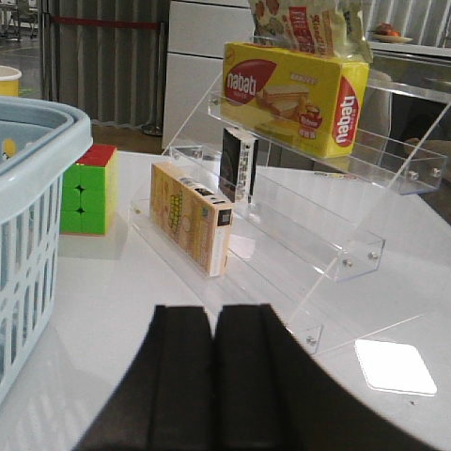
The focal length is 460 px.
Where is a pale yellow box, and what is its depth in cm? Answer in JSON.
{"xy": [296, 98], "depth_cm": 47.4}
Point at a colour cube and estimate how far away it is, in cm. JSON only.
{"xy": [89, 194], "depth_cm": 55.0}
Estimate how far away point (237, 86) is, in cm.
55.8
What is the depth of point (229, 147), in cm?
50.8
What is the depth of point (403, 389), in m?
0.382
